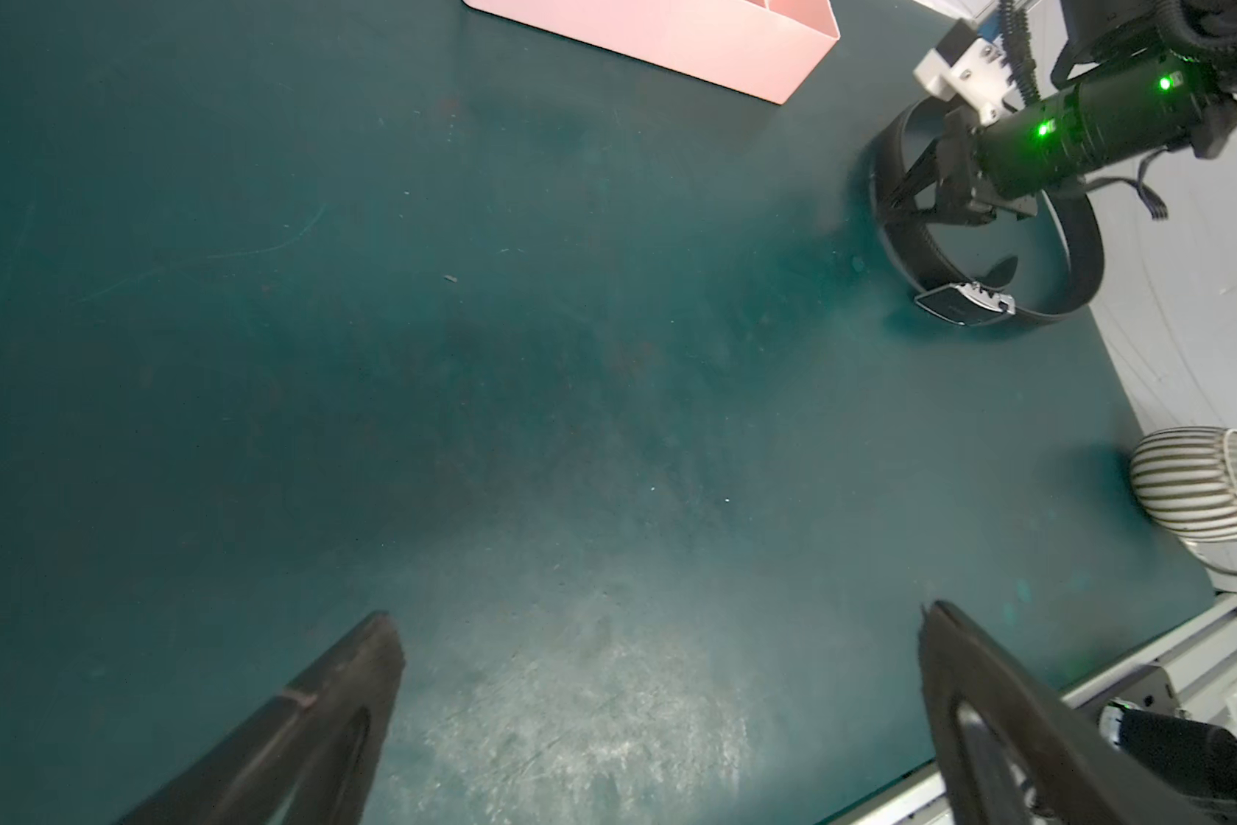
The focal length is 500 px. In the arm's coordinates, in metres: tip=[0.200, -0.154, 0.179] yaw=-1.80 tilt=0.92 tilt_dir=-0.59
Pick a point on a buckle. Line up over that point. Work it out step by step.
Buckle: at (964, 304)
Going straight down, the gripper lands at: (496, 612)
Offset right in the picture ≈ 0.367 m
Offset up in the picture ≈ 0.219 m
Picture right, in the arm's axes = (cos(yaw), sin(yaw)) = (cos(-1.80), sin(-1.80)) = (-0.227, -0.974)
Picture up, in the arm's axes = (-sin(yaw), cos(yaw)) = (0.974, -0.227)
Move = offset right * picture right + offset up * picture up = 0.367 * (-0.227, -0.974) + 0.219 * (0.974, -0.227) = (0.130, -0.407) m
New position = tip + move = (0.200, -0.154) + (0.130, -0.407) = (0.330, -0.561) m
Distance to move = sqrt(0.130^2 + (-0.407)^2) = 0.427 m
Lined up already (within 0.02 m)? 0.427 >= 0.02, so no
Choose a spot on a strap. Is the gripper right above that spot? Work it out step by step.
Strap: at (914, 252)
Going straight down, the gripper lands at: (496, 612)
Offset right in the picture ≈ 0.331 m
Offset up in the picture ≈ 0.265 m
Picture right, in the arm's axes = (cos(yaw), sin(yaw)) = (cos(-1.80), sin(-1.80)) = (-0.227, -0.974)
Picture up, in the arm's axes = (-sin(yaw), cos(yaw)) = (0.974, -0.227)
Move = offset right * picture right + offset up * picture up = 0.331 * (-0.227, -0.974) + 0.265 * (0.974, -0.227) = (0.183, -0.383) m
New position = tip + move = (0.200, -0.154) + (0.183, -0.383) = (0.383, -0.537) m
Distance to move = sqrt(0.183^2 + (-0.383)^2) = 0.424 m
Lined up (within 0.02 m)? 0.424 >= 0.02, so no
